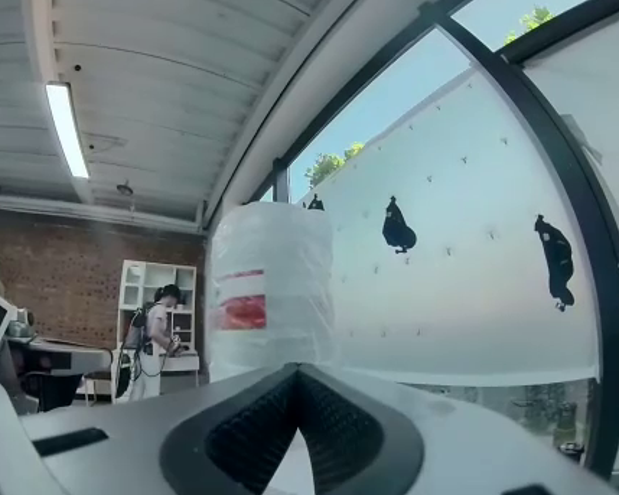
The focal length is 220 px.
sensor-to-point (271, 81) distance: 1.5 meters.
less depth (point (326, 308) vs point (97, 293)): Point (326, 308).
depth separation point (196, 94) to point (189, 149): 0.6 meters.
